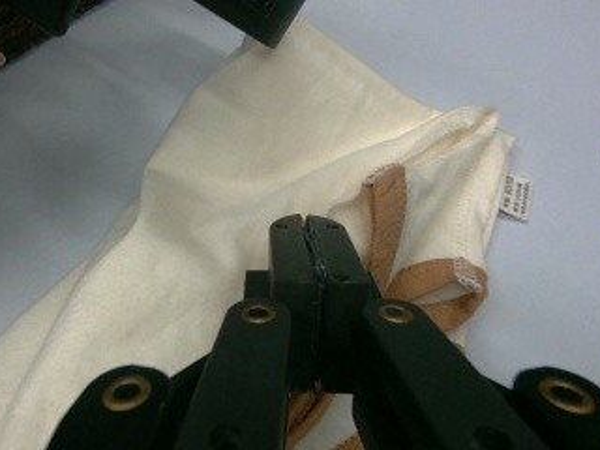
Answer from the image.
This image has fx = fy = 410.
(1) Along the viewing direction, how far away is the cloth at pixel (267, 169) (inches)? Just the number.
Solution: 6.4
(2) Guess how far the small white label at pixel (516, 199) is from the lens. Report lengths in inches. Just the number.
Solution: 6.2
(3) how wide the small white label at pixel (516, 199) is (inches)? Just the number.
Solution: 0.5
